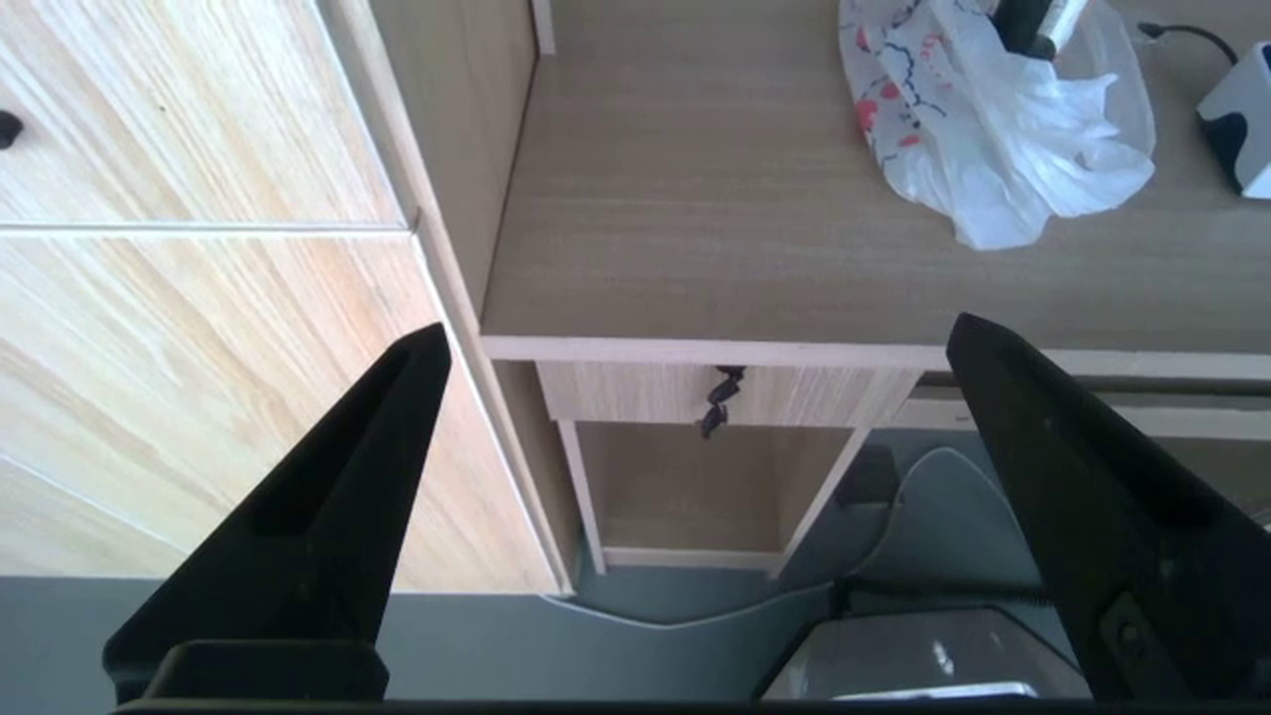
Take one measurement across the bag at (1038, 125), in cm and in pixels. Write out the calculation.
Real span ≈ 20.9 cm
Edge pixels: (860, 125), (1152, 125)
Span in pixels = 1152 − 860 = 292 px
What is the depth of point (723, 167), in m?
0.520
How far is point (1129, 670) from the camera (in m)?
0.083
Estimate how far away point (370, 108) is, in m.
0.277
